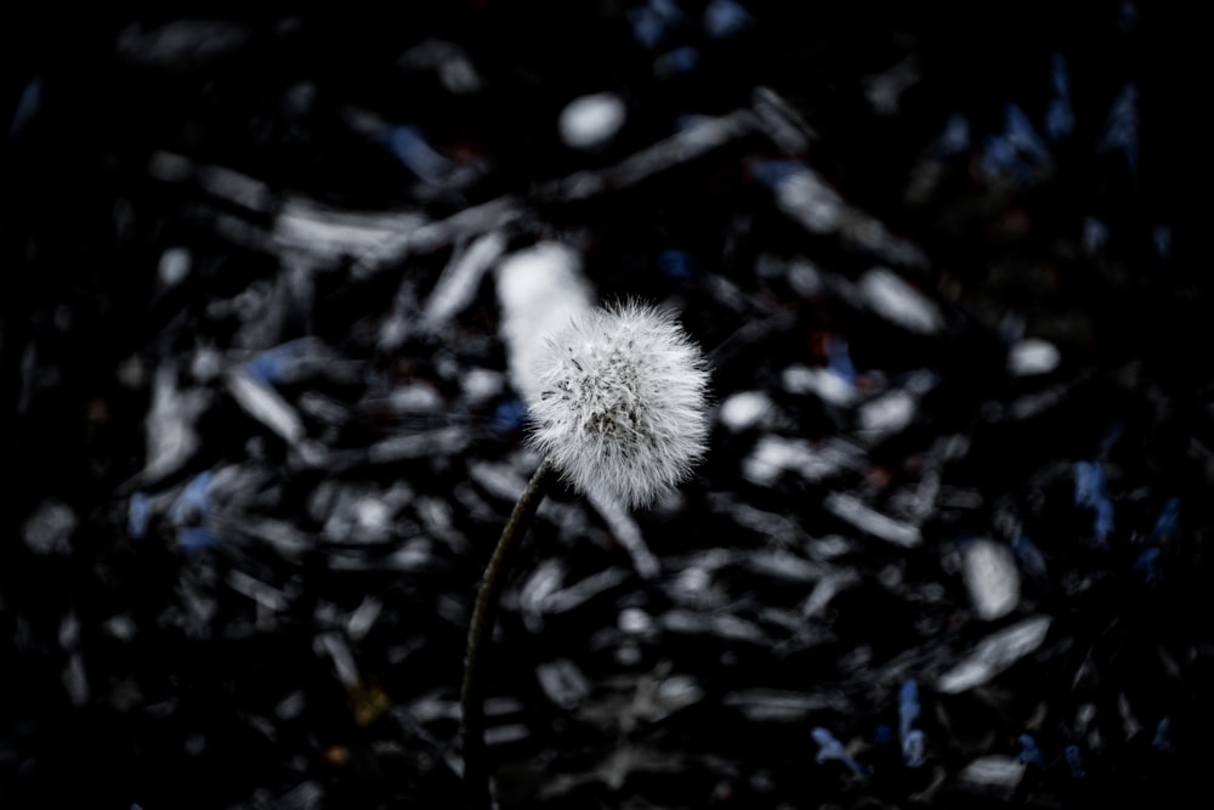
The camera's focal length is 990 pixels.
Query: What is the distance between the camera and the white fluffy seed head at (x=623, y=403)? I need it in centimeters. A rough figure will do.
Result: 19 cm
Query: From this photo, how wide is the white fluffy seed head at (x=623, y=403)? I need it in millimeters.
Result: 34 mm
